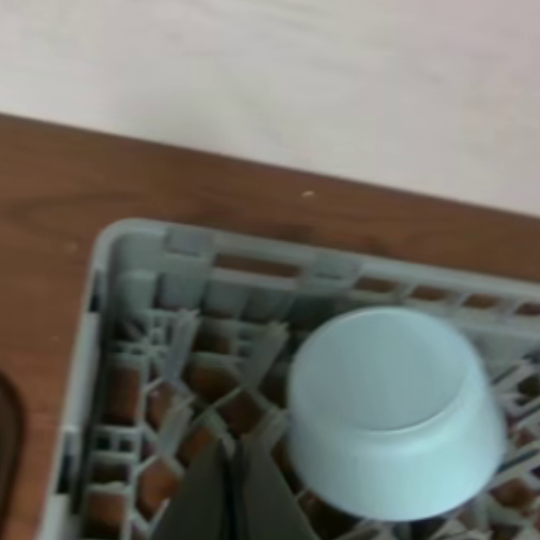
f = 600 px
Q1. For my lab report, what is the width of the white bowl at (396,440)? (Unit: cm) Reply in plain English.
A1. For the white bowl at (396,440), the width is 11.4 centimeters.

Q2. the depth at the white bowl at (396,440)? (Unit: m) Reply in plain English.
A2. The distance between the lens and the white bowl at (396,440) is 0.320 meters.

